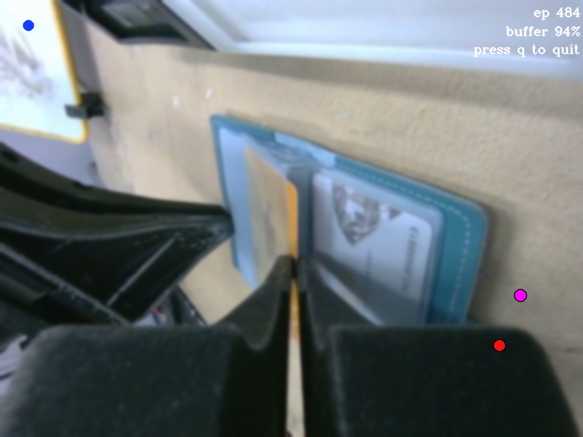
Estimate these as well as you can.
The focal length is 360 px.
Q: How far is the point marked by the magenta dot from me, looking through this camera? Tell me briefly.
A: Around 9.9 centimetres.
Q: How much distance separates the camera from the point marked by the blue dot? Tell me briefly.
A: 36.8 centimetres or so.
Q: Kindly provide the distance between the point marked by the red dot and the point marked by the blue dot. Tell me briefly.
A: roughly 49.8 centimetres
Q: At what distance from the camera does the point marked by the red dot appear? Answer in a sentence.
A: That's 3.3 centimetres.
